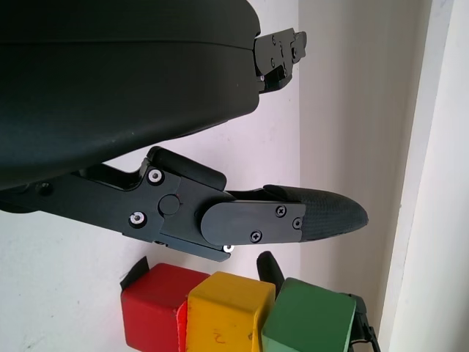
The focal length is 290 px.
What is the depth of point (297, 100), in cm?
52.1
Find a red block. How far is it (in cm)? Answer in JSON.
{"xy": [154, 301], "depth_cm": 18.8}
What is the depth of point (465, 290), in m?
0.626
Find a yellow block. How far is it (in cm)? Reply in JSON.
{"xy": [230, 306], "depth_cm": 17.8}
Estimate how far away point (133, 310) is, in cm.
19.2
